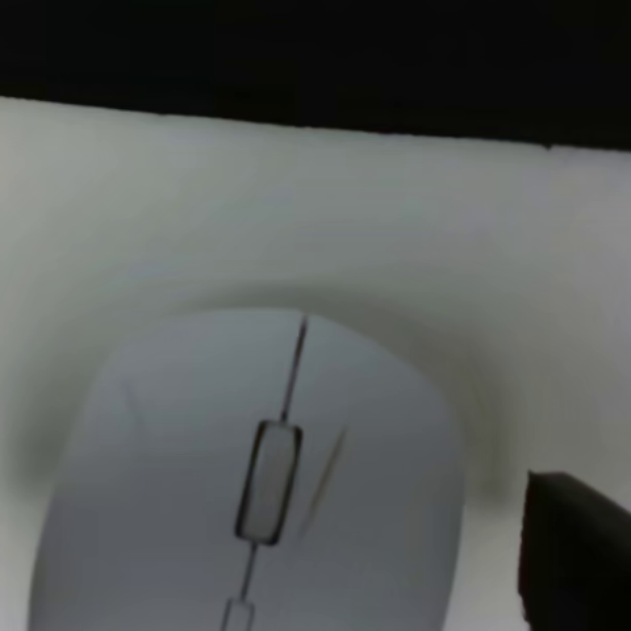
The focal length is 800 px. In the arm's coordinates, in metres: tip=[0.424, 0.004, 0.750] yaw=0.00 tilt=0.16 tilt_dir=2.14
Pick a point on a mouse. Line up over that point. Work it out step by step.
Mouse: at (254, 506)
Where the gripper would land: (235, 495)
Offset right in the image ≈ 0.003 m
Offset up in the image ≈ -0.002 m
Image right, in the arm's axes = (cos(yaw), sin(yaw)) = (cos(0.00), sin(0.00)) = (1.000, 0.000)
Image up, in the arm's axes = (-sin(yaw), cos(yaw)) = (0.000, 1.000)
Move = offset right · image right + offset up · image up = 0.003 · (1.000, 0.000) + (-0.002) · (0.000, 1.000) = (0.003, -0.002) m
New position = tip + move = (0.424, 0.004) + (0.003, -0.002) = (0.427, 0.002) m
Length of the move = √(0.003² + (-0.002)²) = 0.004 m
Lined up before moving (within 0.02 m)? 0.004 < 0.02, so yes
